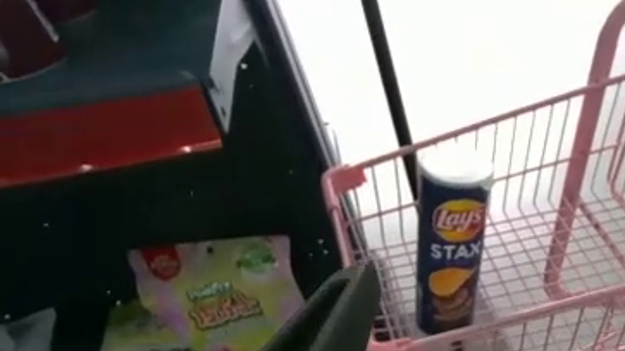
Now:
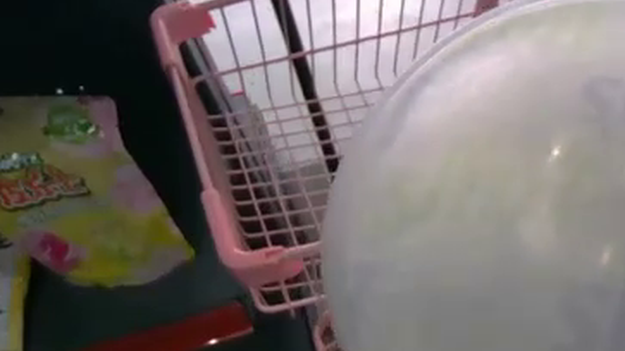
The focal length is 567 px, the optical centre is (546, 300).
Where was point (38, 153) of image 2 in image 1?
[231, 282]
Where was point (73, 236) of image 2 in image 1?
[242, 350]
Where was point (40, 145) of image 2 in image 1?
[233, 275]
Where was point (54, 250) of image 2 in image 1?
out of view
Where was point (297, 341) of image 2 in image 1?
out of view
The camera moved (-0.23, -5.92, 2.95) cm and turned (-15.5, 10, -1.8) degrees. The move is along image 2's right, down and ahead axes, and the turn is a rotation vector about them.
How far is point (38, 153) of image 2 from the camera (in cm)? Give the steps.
Same point in image 1: (231, 282)
Lens distortion: small
Without the rotation = (231, 282) rotated by (15.5, -10, 1.8) degrees = (67, 96)
Disparity in y = 96 - 153 = -57 px
Pixels from centre = 96 - 300 = -204 px
Depth = (focal length · move down - pixels from centre · move ahead) / disparity = (567 · (-5.92) - (-204) · 2.95) / (-57) = (-3356.64 - (-601.8)) / (-57) = -2754.84 / (-57) = 48.3 cm
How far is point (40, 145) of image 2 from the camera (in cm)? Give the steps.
Same point in image 1: (233, 275)
Lens distortion: small
Without the rotation = (233, 275) rotated by (15.5, -10, 1.8) degrees = (68, 87)
Disparity in y = 87 - 145 = -58 px
Pixels from centre = 87 - 300 = -213 px
Depth = (focal length · move down - pixels from centre · move ahead) / disparity = (567 · (-5.92) - (-213) · 2.95) / (-58) = (-3356.64 - (-628.35)) / (-58) = -2728.29 / (-58) = 47.0 cm
